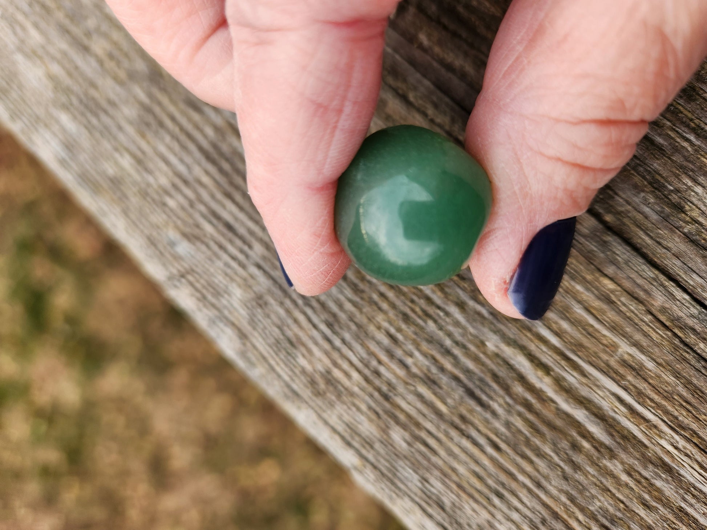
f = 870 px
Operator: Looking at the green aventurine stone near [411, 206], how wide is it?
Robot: 0.023 m
